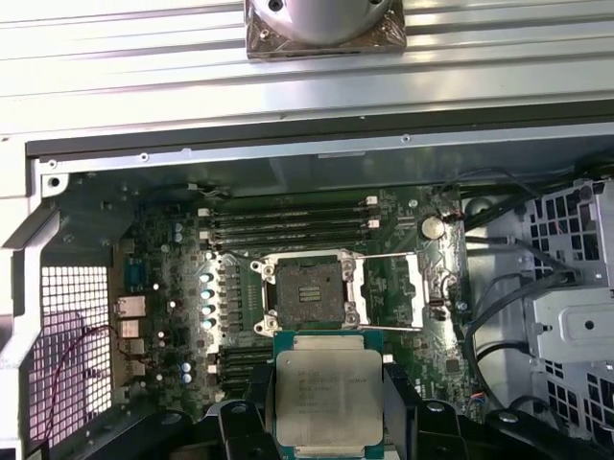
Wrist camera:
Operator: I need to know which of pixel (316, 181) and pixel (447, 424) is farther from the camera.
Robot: pixel (316, 181)
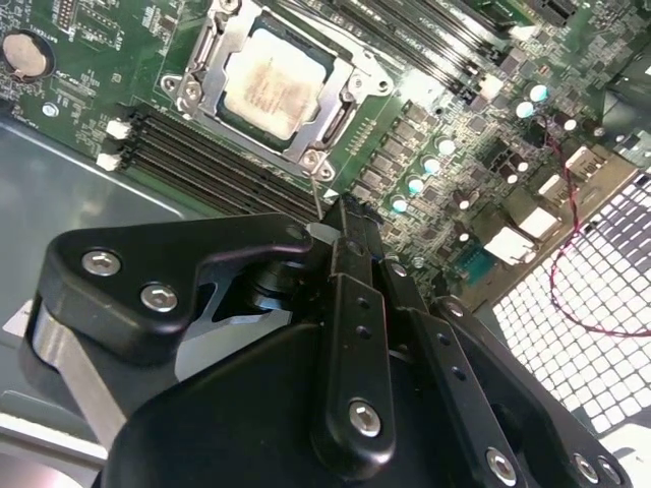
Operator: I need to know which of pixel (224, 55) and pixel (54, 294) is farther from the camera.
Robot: pixel (224, 55)
